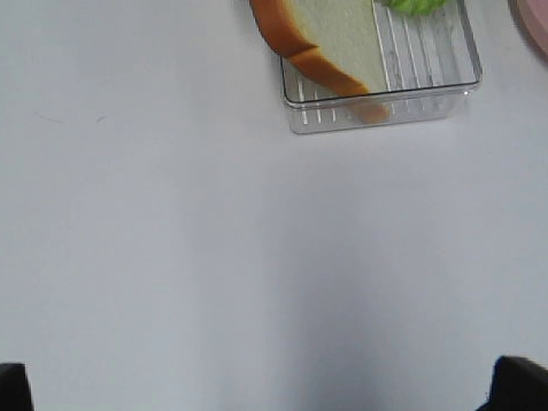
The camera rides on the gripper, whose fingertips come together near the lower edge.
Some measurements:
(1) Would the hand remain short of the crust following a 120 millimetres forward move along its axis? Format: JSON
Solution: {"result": true}
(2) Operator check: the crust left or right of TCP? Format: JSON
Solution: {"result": "right"}
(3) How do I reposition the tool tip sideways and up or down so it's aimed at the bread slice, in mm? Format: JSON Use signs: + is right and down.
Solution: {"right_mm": 40, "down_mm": -69}
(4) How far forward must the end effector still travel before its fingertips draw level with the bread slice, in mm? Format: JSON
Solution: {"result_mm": 267}
